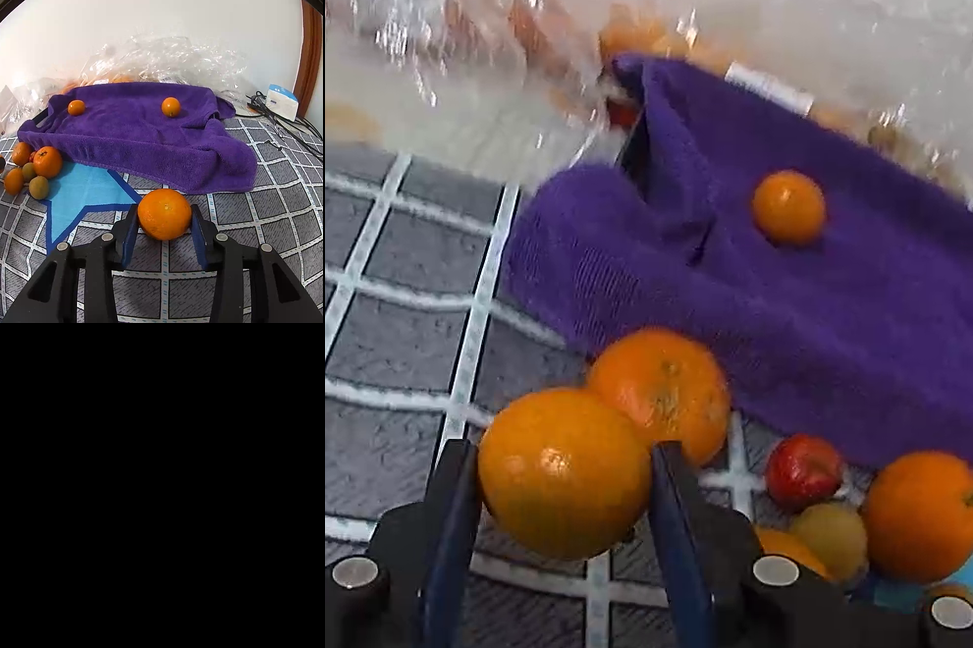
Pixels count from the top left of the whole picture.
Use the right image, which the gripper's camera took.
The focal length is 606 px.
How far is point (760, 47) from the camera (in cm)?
36.0
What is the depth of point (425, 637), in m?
0.069
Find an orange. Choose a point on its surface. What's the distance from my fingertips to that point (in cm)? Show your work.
Where the fingertips would meet: pixel (561, 460), depth ≈ 13.1 cm
Orange: pixel (566, 472), depth ≈ 10.2 cm
Forward = object depth - fingertip depth = 10.2 - 13.1 = -2.9 cm
Right of the fingertips ≈ 0.1 cm
Down from the fingertips ≈ -0.5 cm
Straight-line distance = √(forward² + right² + down²) = √((-2.9)² + 0.1² + (-0.5)²) = 2.9 cm
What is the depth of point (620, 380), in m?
0.151
